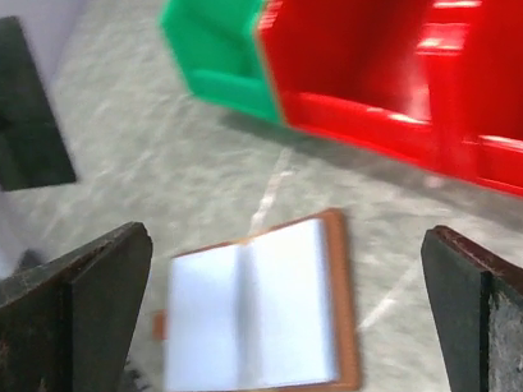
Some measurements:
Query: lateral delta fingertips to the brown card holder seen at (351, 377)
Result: Close to 1.1 inches right.
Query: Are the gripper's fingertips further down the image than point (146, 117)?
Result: Yes.
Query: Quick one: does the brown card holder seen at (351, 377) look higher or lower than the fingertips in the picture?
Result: The brown card holder seen at (351, 377) is lower in the picture.
